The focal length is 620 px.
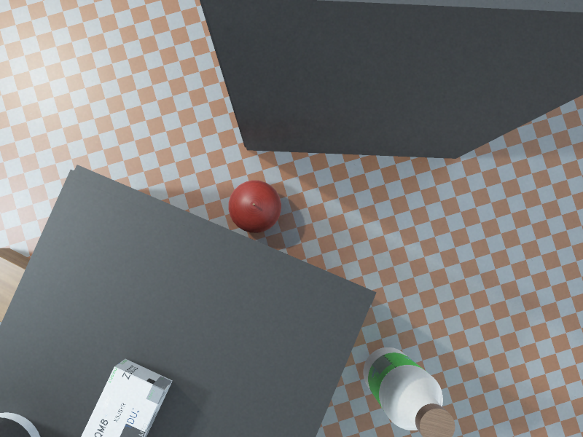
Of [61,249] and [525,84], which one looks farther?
[61,249]

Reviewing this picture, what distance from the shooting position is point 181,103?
76.0 cm

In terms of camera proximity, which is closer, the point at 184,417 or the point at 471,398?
the point at 184,417

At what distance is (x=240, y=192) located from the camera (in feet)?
2.32

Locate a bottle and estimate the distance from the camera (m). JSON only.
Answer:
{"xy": [407, 393], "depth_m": 0.580}

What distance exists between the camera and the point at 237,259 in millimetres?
535

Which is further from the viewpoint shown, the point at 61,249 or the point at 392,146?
the point at 392,146

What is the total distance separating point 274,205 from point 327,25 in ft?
1.28

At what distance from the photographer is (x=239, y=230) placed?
75.4cm

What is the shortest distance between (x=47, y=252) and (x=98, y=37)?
34.3 centimetres

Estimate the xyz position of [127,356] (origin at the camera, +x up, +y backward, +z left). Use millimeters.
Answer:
(-118, -529, 141)

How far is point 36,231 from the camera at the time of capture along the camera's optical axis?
74.8 centimetres

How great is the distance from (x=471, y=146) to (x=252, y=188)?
9.70 inches

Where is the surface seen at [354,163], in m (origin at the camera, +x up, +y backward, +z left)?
(0.068, -0.762, -0.078)

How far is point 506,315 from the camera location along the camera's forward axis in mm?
757

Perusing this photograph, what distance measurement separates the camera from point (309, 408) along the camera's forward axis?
530 millimetres

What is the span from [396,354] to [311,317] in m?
0.21

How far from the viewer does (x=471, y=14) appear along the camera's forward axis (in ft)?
1.01
